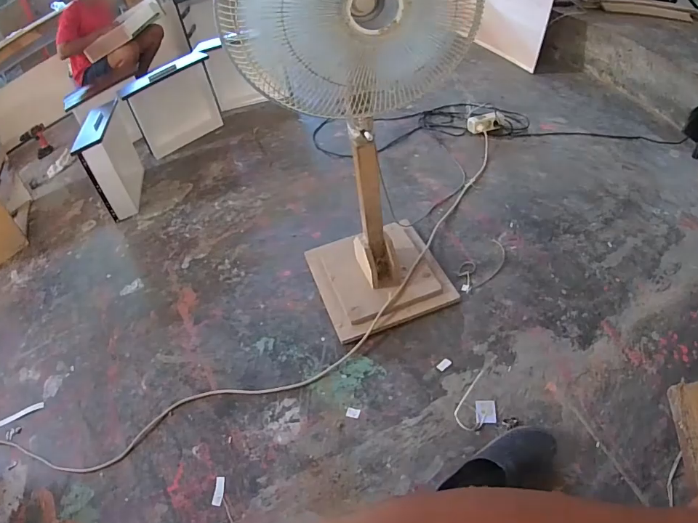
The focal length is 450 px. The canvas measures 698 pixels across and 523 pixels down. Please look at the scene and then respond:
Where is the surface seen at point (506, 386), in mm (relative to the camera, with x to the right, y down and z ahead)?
(349, 267, 917)

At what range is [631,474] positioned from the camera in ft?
2.319

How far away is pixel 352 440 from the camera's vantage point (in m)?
0.893

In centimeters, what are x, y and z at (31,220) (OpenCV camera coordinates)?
(-155.4, -26.1, 180.6)

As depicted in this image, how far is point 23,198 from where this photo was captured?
6.171 ft

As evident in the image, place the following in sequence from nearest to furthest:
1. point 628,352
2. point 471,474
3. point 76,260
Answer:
point 471,474 < point 628,352 < point 76,260

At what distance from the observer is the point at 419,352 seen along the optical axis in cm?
102.8

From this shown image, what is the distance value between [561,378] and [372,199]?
1.923 feet

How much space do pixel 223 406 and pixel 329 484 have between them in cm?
32.3

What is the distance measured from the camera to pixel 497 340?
1012mm

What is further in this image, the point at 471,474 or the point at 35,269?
the point at 35,269

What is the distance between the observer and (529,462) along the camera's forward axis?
27.74 inches

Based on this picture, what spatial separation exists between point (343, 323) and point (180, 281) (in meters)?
0.558

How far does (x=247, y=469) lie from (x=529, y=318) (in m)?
0.756

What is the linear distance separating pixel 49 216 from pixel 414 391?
1.842 m

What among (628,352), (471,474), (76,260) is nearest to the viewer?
(471,474)

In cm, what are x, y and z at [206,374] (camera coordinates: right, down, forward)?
(-35.9, 27.8, 105.7)

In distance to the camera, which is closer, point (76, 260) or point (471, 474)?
point (471, 474)

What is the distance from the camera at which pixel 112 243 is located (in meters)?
1.528

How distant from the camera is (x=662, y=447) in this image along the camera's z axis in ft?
2.407

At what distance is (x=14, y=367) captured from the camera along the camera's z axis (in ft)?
3.872

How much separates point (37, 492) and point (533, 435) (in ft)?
4.012
